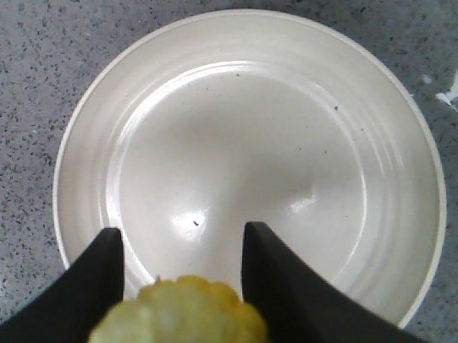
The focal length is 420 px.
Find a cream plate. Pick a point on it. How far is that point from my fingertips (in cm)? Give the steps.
Where the fingertips would meet: pixel (182, 253), depth ≈ 12.0 cm
Cream plate: pixel (238, 117), depth ≈ 23.5 cm
Forward = object depth - fingertip depth = 23.5 - 12.0 = 11.5 cm
Right of the fingertips ≈ 3.2 cm
Down from the fingertips ≈ -4.8 cm
Straight-line distance = sqrt(forward^2 + right^2 + down^2) = sqrt(11.5^2 + 3.2^2 + (-4.8)^2) = 12.9 cm
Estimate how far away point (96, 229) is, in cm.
24.4
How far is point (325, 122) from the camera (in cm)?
22.5
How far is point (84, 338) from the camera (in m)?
0.07
